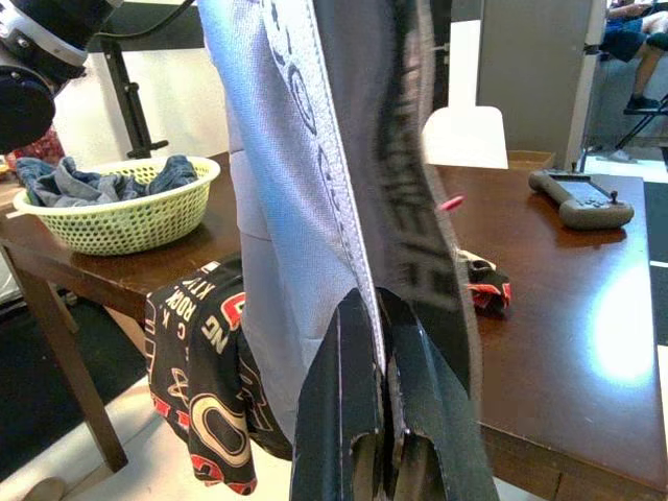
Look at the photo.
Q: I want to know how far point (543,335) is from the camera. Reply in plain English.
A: In camera coordinates, point (543,335) has a depth of 15.4 in.
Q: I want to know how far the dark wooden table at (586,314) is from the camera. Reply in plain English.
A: In camera coordinates, the dark wooden table at (586,314) has a depth of 16.3 in.
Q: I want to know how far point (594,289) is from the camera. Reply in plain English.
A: In camera coordinates, point (594,289) has a depth of 17.8 in.
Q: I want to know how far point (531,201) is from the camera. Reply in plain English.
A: In camera coordinates, point (531,201) has a depth of 27.5 in.
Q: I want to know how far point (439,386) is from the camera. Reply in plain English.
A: In camera coordinates, point (439,386) has a depth of 2.8 in.
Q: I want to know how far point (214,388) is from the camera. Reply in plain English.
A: In camera coordinates, point (214,388) has a depth of 16.3 in.
